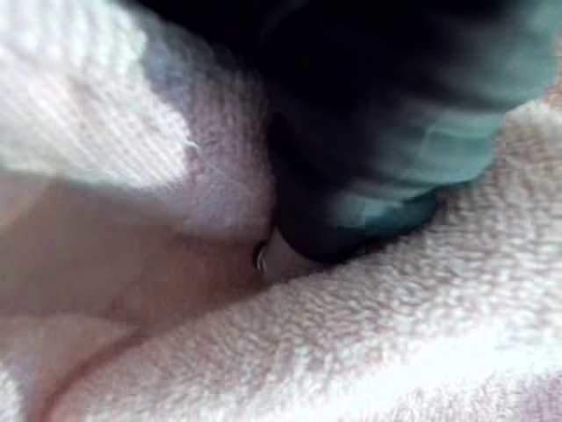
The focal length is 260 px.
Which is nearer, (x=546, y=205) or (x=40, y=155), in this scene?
(x=546, y=205)

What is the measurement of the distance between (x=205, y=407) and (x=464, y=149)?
10.8cm

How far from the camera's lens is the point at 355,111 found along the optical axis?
0.201 ft

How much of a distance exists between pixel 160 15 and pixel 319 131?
6.7 cm

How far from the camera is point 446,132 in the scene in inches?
2.46

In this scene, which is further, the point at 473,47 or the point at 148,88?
the point at 148,88

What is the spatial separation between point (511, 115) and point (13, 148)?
15.9cm

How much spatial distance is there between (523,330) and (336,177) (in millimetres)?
70

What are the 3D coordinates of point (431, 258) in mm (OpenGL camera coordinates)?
(45, -12, -84)

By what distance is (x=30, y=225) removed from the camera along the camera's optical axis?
0.114m

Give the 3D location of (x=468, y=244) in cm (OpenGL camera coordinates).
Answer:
(5.6, -0.8, -8.2)

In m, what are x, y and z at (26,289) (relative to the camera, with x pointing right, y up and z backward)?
(-0.111, -0.030, -0.111)

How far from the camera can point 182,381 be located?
3.73 inches

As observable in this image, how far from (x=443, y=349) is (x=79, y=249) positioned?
14.5 cm

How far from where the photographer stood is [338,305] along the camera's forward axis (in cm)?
8.7

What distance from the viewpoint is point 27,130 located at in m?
0.088

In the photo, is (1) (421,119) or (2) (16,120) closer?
(1) (421,119)

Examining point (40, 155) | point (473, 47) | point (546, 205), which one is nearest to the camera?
point (473, 47)

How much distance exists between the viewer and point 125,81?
0.084 meters

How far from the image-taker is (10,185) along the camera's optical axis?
99 millimetres

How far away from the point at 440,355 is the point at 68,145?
13.9cm

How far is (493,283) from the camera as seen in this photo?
0.257 feet

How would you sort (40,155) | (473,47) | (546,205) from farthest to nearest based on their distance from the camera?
(40,155)
(546,205)
(473,47)
